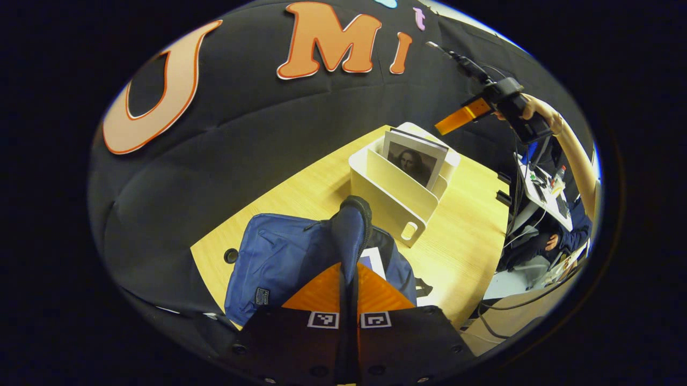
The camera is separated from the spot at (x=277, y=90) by 12.5 inches.
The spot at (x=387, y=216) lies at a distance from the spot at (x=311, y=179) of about 13.0 inches.
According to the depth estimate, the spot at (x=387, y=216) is 16.4 inches from the camera.
